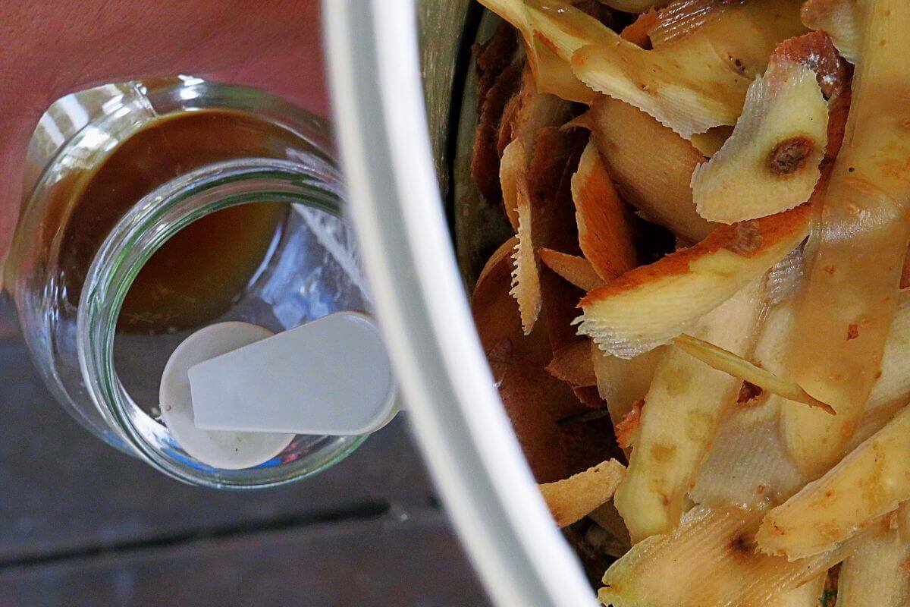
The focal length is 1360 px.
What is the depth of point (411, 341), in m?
0.226
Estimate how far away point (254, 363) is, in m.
0.360
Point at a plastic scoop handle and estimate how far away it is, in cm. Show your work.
Location: (299, 382)
Opposite edges: (192, 397), (390, 368)
Size in pixels = sqrt((390 - 192)^2 + (397 - 368)^2) = 200 px
Real size ≈ 5.1 cm
Distance = focal length * real size / size in pixels = 1360 * 5.1 / 200 = 34.7 cm
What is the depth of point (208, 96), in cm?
42.9
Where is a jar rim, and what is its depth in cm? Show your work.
Location: (141, 249)
Opposite edges: (138, 453), (226, 161)
Size in pixels = sqrt((226 - 138)^2 + (453 - 161)^2) = 305 px
Real size ≈ 9.5 cm
Distance = focal length * real size / size in pixels = 1360 * 9.5 / 305 = 42.4 cm
